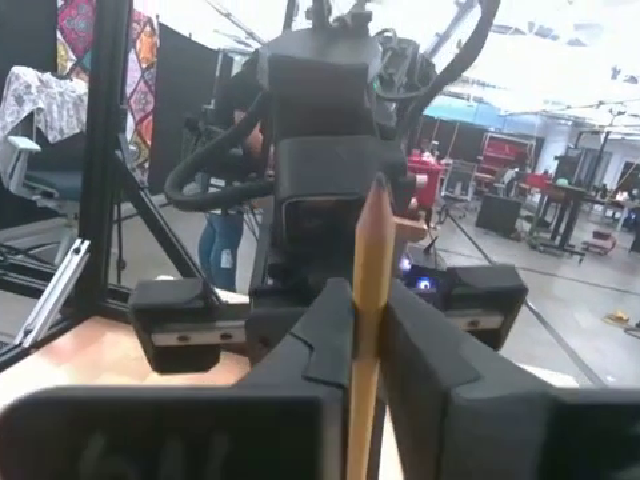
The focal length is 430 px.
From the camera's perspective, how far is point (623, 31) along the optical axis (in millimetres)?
4420

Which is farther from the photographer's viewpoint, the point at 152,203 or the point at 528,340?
the point at 528,340

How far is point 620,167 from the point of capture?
4848 mm

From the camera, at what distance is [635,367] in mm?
2884

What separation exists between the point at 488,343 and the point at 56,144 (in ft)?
9.751

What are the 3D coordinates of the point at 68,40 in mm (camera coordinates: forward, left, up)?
(2909, 1711, 1357)

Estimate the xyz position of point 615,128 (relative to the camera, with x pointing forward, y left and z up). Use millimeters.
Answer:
(4740, -3281, 1237)

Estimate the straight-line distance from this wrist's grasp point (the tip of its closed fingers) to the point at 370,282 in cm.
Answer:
1.9

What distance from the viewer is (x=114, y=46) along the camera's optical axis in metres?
0.531

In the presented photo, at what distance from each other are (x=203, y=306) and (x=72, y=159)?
118.48 inches

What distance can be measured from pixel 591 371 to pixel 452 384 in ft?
10.704

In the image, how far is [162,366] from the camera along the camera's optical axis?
0.214 meters

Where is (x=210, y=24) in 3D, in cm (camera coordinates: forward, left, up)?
(417.3, 107.1, 209.8)

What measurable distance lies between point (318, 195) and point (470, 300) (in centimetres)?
8.7

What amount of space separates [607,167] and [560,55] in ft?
4.506

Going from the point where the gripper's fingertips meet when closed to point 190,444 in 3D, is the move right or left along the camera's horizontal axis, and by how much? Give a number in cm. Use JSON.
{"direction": "left", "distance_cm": 2.1}

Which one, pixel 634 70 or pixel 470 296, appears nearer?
pixel 470 296

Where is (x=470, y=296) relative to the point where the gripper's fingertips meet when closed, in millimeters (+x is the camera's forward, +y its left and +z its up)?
(90, -58, -9)

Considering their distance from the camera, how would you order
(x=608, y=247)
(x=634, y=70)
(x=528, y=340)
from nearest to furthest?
(x=528, y=340)
(x=634, y=70)
(x=608, y=247)

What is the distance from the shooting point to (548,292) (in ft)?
13.703

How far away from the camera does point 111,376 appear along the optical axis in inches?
19.55

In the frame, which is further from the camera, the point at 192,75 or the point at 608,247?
the point at 608,247

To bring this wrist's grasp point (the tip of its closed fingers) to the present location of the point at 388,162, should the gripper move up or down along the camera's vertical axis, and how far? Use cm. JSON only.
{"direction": "up", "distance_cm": 5.1}

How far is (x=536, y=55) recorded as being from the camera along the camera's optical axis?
4.685m

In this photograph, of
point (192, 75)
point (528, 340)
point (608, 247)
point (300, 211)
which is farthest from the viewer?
point (608, 247)

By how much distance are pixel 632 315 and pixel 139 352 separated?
15.214 feet

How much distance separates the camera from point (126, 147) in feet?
1.864
